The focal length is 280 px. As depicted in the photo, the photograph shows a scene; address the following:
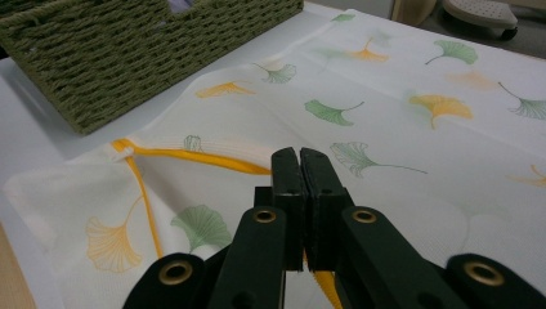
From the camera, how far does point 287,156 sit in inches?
4.21

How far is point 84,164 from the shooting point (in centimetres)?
26.4

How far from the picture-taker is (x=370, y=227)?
0.217 ft

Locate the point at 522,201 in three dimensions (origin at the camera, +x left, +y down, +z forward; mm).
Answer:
(-179, 34, 200)

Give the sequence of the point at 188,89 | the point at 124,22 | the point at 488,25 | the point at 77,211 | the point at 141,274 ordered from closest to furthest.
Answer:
1. the point at 141,274
2. the point at 77,211
3. the point at 124,22
4. the point at 188,89
5. the point at 488,25

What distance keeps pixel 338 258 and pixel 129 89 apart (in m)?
0.302

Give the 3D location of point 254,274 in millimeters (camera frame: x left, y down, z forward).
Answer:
(3, 23, 53)

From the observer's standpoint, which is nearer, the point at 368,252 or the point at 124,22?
the point at 368,252

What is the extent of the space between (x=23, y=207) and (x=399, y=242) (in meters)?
0.298

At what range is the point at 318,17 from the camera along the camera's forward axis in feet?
1.405

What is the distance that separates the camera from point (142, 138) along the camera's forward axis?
0.924ft

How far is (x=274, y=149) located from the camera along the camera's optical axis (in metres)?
0.253

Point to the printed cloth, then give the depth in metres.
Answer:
(398,148), 0.242 metres

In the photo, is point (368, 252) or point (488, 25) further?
point (488, 25)

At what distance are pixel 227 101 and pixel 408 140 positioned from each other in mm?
187

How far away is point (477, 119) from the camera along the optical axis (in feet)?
0.842

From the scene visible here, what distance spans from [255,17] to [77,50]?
223 millimetres

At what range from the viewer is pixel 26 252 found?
0.210 m
